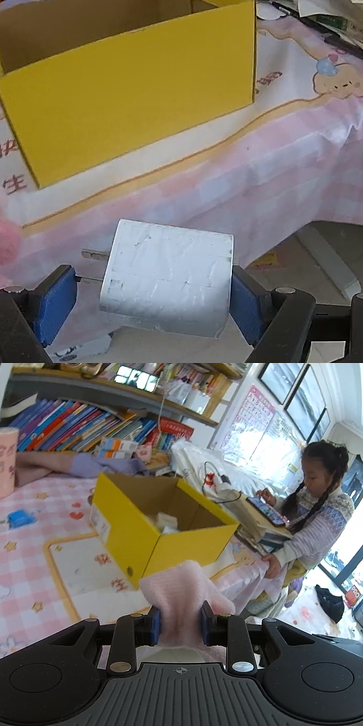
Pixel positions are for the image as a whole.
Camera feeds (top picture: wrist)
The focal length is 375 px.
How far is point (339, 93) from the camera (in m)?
0.383
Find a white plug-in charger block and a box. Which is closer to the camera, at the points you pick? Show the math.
White plug-in charger block: at (167, 283), depth ≈ 12.5 cm
Box: at (125, 101), depth ≈ 31.3 cm
Comparison: 12.5 < 31.3
Closer to the camera: white plug-in charger block
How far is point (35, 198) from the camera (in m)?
0.327
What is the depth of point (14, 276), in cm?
28.1
